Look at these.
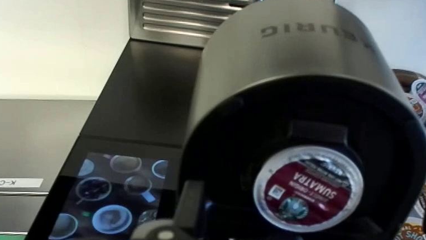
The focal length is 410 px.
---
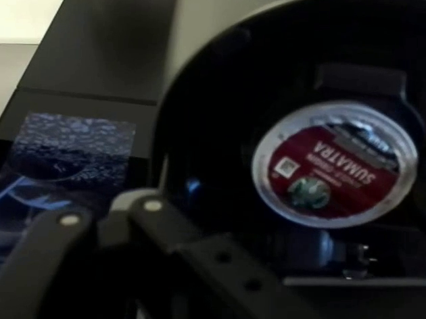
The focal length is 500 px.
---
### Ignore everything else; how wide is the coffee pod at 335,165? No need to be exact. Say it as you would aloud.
two inches

